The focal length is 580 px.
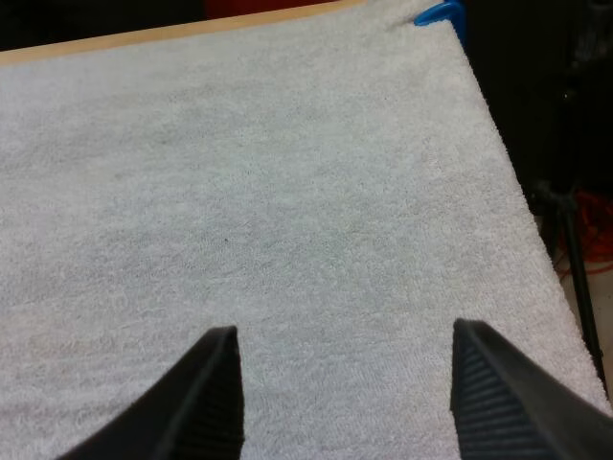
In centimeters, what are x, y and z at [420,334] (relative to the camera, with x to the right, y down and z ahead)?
(6.8, 6.1, 37.2)

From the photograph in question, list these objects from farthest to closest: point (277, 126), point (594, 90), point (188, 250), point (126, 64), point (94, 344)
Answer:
point (594, 90), point (126, 64), point (277, 126), point (188, 250), point (94, 344)

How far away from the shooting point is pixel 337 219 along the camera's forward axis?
452 millimetres

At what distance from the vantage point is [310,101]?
1.848ft

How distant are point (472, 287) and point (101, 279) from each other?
0.270 m

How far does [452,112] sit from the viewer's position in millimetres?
521

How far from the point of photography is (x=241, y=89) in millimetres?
571

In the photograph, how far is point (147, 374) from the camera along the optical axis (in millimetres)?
377

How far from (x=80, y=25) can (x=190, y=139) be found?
0.269m

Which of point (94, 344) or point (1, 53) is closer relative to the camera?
point (94, 344)

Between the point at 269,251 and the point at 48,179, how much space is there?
23.1 centimetres

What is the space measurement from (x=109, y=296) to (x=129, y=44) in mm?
327

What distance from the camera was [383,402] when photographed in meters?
0.344

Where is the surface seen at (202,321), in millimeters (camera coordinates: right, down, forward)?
(-76, 57, 401)

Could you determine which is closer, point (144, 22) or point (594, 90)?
point (144, 22)

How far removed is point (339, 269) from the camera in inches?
16.44

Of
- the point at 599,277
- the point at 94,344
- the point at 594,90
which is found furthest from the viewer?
the point at 599,277

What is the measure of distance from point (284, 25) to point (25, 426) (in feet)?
1.508

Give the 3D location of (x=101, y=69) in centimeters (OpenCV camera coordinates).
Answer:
(-22.4, -17.9, 62.0)

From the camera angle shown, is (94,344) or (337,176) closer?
(94,344)

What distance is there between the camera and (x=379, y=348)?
14.53 inches

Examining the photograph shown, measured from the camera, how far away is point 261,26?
24.61 inches

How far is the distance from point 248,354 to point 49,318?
0.501ft
